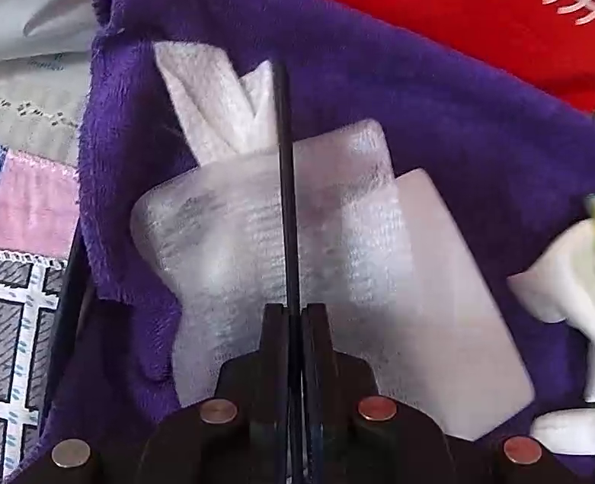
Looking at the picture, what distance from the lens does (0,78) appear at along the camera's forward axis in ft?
0.501

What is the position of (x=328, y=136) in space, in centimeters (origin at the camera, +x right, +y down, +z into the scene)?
(0.9, -3.1, 13.5)

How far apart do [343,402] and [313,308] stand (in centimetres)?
3.7

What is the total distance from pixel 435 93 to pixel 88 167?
0.498 ft

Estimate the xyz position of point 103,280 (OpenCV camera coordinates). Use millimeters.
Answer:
(-52, 11, 120)

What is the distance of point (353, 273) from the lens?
126 millimetres

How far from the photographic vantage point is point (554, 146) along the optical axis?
0.224 m

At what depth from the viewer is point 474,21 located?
18.3 cm

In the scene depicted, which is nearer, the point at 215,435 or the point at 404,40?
the point at 215,435

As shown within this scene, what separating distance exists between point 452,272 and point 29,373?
134 mm

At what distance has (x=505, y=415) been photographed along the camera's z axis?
0.404 feet

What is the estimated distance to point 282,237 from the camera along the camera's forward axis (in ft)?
0.449

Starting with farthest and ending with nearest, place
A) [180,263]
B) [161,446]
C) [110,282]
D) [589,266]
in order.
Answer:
[589,266], [180,263], [110,282], [161,446]

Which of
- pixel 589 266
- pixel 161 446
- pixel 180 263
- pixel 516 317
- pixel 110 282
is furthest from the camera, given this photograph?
pixel 516 317

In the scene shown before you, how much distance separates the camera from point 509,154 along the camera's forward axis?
0.222m

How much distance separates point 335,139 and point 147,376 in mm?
91

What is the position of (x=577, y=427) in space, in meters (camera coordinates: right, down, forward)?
(0.118, 0.082, 0.163)

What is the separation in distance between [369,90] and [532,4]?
0.086 meters

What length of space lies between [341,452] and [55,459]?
48 mm

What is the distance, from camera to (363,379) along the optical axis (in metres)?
0.094

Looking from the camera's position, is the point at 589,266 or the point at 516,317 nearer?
the point at 589,266

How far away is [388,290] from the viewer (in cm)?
12.4

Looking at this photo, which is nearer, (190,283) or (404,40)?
(190,283)
